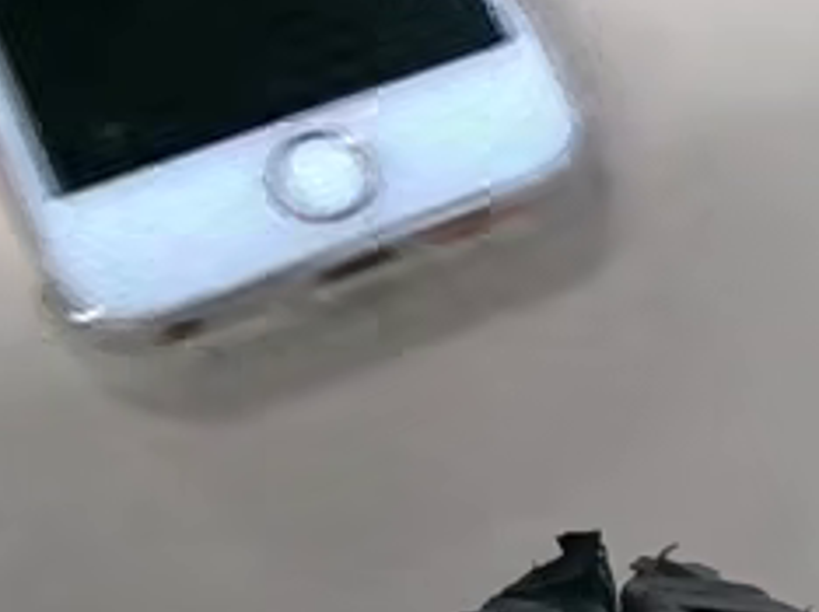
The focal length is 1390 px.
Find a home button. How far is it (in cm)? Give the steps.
Location: (320, 176)
Endpoints: (267, 176), (372, 176)
Span in the image = 372 - 267 = 105 px
True span: about 1.0 cm
Distance from the camera = focal length * true span / span in the image = 1390 * 1.0 / 105 = 13.2 cm
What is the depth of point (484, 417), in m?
0.135
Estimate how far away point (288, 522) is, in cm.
12.9
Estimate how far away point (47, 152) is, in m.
0.132
